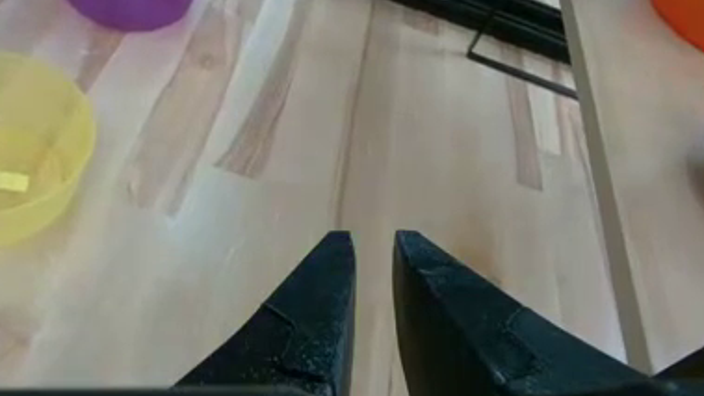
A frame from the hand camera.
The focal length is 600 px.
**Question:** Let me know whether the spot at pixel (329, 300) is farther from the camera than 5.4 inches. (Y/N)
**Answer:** N

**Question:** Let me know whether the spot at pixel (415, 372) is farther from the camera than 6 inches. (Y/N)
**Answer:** N

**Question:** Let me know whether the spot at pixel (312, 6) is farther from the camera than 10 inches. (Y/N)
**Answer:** Y

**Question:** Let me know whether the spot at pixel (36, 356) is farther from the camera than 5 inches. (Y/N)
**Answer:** Y

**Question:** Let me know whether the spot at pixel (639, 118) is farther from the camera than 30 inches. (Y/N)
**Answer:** N

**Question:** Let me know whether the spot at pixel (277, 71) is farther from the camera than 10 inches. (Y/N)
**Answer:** Y

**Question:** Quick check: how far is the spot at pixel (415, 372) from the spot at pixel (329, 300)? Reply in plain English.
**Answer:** A string stretched from the spot at pixel (415, 372) to the spot at pixel (329, 300) would measure 0.9 inches.

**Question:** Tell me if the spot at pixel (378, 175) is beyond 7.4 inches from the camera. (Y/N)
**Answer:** Y

